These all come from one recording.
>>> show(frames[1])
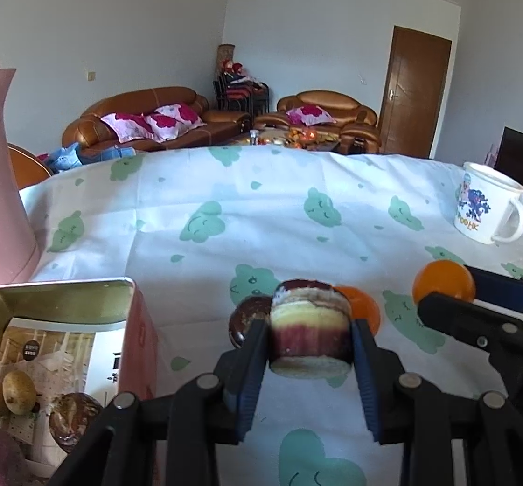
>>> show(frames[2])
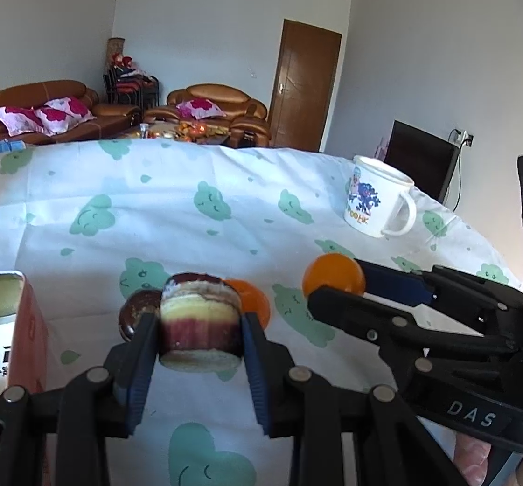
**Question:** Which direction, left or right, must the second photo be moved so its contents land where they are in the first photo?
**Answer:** right

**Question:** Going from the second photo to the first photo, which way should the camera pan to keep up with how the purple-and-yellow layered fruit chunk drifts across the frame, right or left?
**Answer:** right

